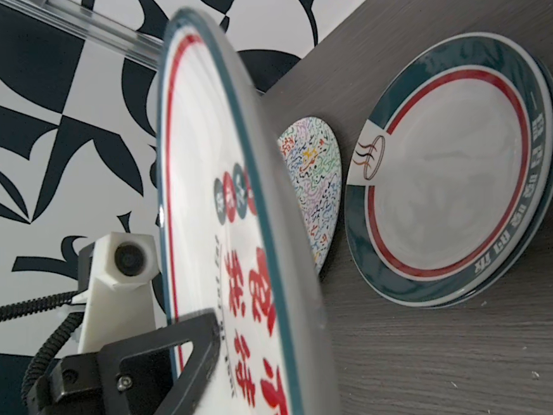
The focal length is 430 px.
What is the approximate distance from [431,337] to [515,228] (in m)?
0.12

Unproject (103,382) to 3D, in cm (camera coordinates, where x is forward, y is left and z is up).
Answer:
(24.0, 8.8, -8.6)

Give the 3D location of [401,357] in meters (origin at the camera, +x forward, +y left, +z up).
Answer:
(0.337, -0.104, -0.115)

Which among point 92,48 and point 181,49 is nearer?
point 181,49

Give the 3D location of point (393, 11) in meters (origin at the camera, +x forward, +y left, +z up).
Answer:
(0.469, -0.134, 0.209)

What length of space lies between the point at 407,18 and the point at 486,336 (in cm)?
32.1

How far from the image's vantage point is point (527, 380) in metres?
0.24

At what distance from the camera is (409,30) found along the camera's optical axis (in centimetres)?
43.2

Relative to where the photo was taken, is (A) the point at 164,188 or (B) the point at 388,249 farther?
(B) the point at 388,249

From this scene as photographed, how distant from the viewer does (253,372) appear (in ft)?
0.52

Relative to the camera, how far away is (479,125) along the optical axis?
301mm

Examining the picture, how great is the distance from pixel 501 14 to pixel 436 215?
16.6 centimetres

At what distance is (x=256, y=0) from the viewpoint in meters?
0.63

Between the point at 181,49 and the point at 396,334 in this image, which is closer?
the point at 181,49

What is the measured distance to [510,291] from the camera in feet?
0.86

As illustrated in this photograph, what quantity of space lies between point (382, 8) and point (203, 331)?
1.387ft

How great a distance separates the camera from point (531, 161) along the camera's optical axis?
24.5 cm

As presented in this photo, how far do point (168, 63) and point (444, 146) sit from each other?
0.24 meters

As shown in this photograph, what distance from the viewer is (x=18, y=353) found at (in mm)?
624

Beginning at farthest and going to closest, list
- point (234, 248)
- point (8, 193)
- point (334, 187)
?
1. point (8, 193)
2. point (334, 187)
3. point (234, 248)

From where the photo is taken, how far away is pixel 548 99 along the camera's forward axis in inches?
9.23

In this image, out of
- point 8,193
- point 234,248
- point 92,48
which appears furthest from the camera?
point 92,48

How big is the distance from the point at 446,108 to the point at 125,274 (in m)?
0.27
